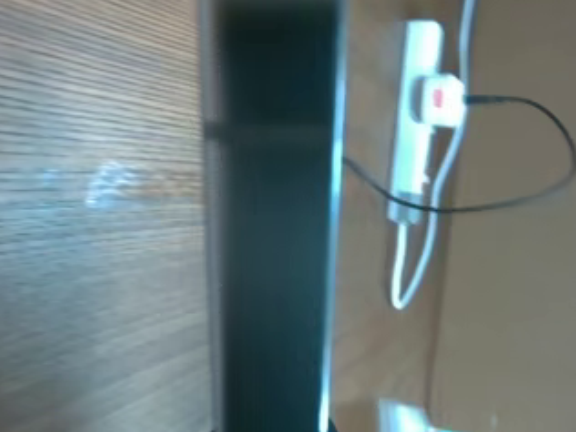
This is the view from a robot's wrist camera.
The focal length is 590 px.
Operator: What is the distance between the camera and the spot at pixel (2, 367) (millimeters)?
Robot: approximately 190 millimeters
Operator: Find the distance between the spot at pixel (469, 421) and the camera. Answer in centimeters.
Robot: approximately 97.8 centimeters
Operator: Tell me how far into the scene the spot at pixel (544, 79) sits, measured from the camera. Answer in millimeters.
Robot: approximately 904 millimeters
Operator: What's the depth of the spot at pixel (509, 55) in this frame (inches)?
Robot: approximately 36.4 inches
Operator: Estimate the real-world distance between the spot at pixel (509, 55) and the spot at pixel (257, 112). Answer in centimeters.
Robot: approximately 97.1 centimeters
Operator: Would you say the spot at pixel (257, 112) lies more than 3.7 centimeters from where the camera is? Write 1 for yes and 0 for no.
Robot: 1
